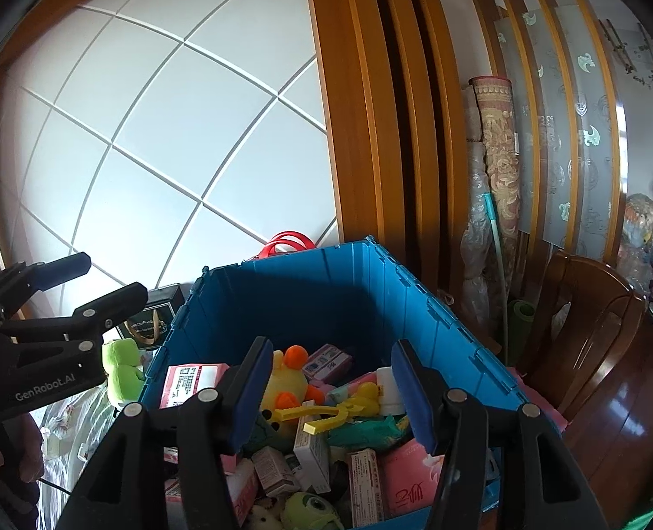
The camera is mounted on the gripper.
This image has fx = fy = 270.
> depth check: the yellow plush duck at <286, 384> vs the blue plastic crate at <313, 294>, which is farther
blue plastic crate
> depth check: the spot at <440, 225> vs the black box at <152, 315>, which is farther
spot at <440, 225>
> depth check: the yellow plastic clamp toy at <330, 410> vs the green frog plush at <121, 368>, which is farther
green frog plush
